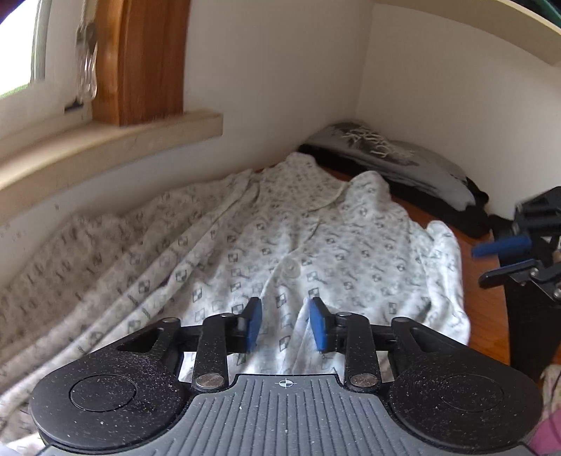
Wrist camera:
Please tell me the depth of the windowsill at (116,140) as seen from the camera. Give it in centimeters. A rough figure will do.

The depth is 18cm.

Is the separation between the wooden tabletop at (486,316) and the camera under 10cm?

no

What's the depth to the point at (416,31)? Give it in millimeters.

Depth: 462mm.

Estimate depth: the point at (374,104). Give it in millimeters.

640mm.

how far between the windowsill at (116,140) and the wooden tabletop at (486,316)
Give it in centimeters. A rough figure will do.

Looks like 40cm.

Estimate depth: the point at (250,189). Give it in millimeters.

It's 333mm away.

